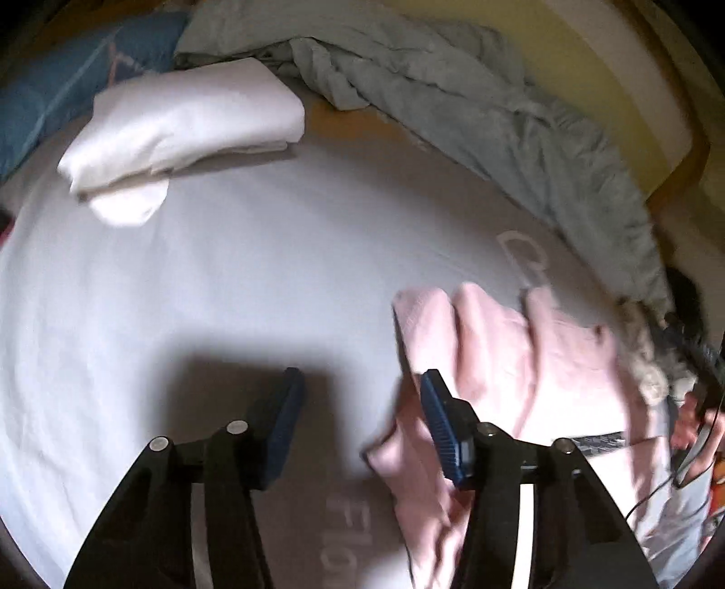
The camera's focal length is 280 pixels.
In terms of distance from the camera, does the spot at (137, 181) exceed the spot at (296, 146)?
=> No
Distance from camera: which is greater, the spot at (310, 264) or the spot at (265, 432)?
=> The spot at (310, 264)
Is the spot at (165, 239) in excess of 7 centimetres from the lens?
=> Yes
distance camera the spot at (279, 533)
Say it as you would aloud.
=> Eight centimetres
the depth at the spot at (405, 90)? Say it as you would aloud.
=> Thirty-three centimetres
